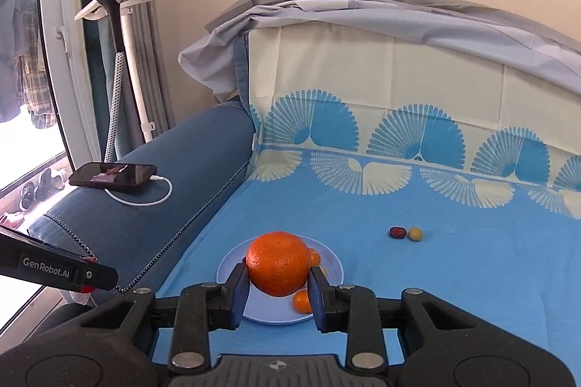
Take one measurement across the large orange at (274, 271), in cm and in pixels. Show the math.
Actual span ≈ 2.9 cm
Opposite edges: (266, 294), (288, 233)
Apparent span = √((288 − 266)² + (294 − 233)²) = 65 px
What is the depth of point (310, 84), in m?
0.780
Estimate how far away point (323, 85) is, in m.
0.772
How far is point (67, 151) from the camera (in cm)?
102.5
